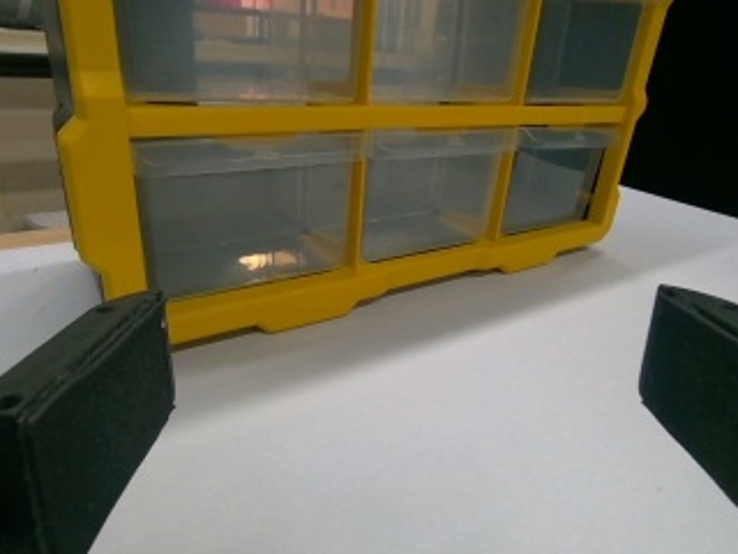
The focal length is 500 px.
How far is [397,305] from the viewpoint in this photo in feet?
1.056

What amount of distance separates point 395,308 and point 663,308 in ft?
0.770

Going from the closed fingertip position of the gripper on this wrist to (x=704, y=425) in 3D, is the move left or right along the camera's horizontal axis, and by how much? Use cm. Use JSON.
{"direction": "right", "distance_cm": 4.7}

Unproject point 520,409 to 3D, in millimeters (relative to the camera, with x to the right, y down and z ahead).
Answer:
(71, 63, 239)

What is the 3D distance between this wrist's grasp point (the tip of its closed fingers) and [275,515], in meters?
0.107

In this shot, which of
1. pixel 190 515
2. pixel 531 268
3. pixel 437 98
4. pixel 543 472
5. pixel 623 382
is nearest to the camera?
pixel 190 515

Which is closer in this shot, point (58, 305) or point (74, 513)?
point (74, 513)

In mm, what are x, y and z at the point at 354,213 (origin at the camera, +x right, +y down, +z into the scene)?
(-9, -37, 290)

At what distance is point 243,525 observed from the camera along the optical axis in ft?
0.563

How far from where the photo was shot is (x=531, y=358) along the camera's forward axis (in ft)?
0.917

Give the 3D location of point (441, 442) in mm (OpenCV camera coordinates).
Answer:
(31, 71, 216)

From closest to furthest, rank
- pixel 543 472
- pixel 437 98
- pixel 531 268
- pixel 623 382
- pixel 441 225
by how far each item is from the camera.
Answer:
pixel 543 472
pixel 623 382
pixel 437 98
pixel 441 225
pixel 531 268

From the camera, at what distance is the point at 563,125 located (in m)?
0.364

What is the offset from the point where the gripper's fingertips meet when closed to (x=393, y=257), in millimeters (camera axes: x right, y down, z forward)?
(9, -20, 212)

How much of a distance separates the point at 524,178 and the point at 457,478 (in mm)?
244

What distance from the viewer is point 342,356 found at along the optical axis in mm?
266

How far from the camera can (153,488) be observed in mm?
182

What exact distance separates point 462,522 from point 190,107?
20.0 centimetres

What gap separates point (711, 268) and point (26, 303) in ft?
1.656

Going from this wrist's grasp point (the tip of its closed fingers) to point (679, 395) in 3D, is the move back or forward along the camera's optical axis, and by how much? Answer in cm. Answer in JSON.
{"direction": "back", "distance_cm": 2.8}

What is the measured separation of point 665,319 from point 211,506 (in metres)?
0.159

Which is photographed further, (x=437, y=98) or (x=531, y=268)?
(x=531, y=268)

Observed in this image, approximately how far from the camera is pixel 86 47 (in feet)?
0.590

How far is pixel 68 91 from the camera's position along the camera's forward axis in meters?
0.199

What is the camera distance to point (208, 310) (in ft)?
0.819

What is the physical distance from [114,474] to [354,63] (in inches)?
9.16
